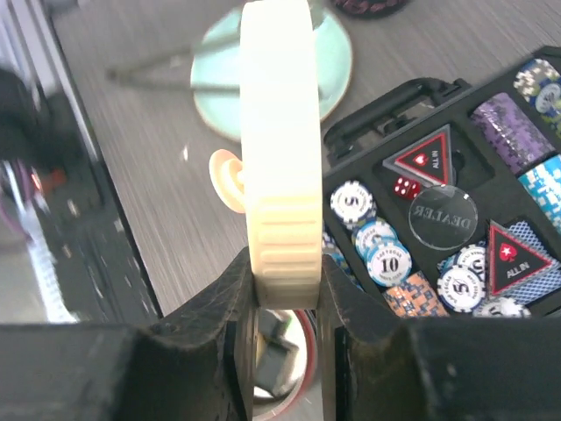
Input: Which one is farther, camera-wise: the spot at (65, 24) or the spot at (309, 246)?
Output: The spot at (65, 24)
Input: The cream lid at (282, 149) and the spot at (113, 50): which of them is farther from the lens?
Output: The spot at (113, 50)
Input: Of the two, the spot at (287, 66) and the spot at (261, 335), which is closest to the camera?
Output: The spot at (287, 66)
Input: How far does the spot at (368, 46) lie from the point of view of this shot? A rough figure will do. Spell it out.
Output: Four hundred fifty millimetres
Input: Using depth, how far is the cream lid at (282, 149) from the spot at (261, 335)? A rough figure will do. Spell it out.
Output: Two hundred seventy-seven millimetres
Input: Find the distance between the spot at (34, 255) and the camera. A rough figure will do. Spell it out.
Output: Four hundred eighty-five millimetres
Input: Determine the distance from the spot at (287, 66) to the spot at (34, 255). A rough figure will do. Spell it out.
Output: Five hundred three millimetres
